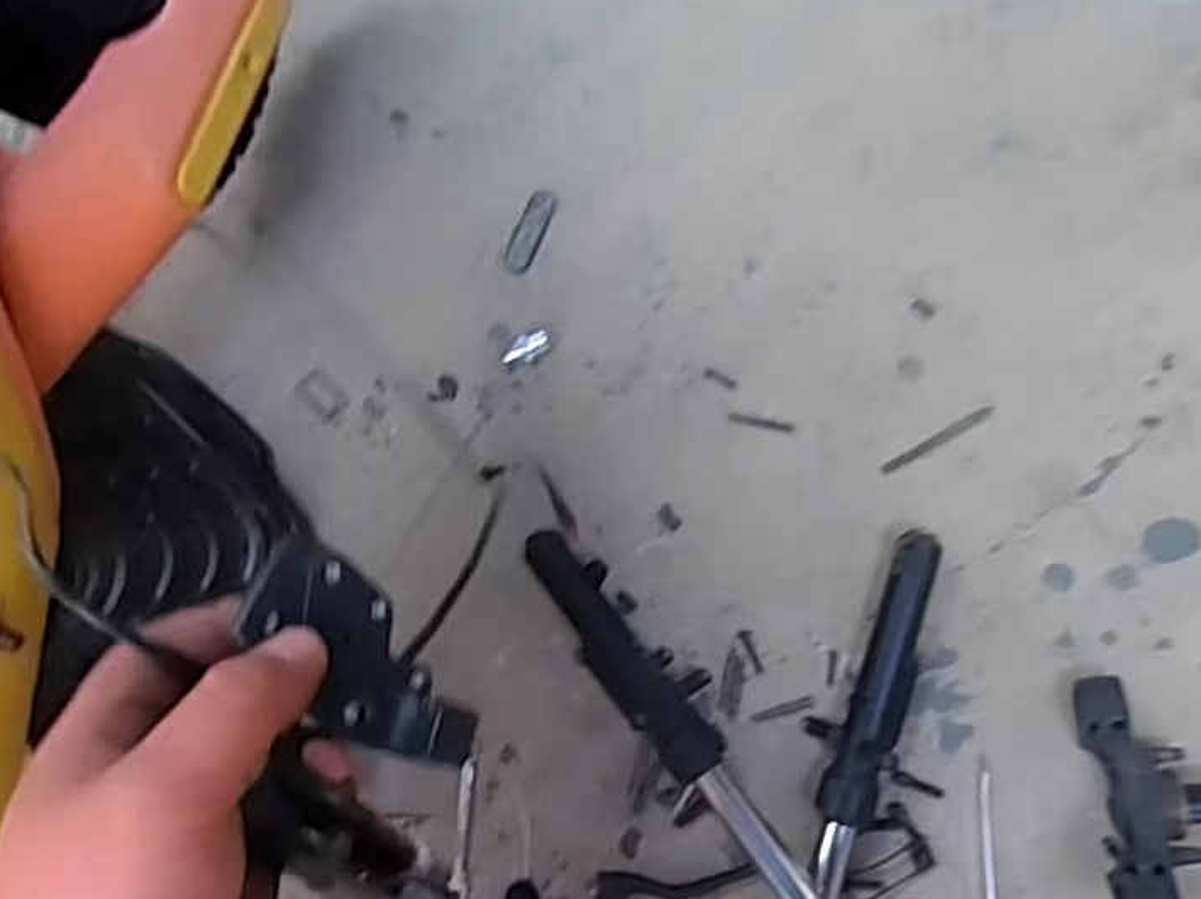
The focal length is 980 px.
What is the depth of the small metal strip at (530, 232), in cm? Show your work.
Edge pixels: (548, 190), (511, 274)
Physical size ~ 7.3 cm
Apparent size = sqrt((548 - 511)**2 + (274 - 190)**2) = 92 px
Depth = focal length * physical size / apparent size = 980 * 7.3 / 92 = 77.8 cm
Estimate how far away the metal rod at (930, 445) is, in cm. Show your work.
Edge pixels: (881, 474), (993, 407)
Physical size ~ 9.9 cm
Apparent size = sqrt((993 - 881)**2 + (474 - 407)**2) = 131 px
Depth = focal length * physical size / apparent size = 980 * 9.9 / 131 = 74.1 cm
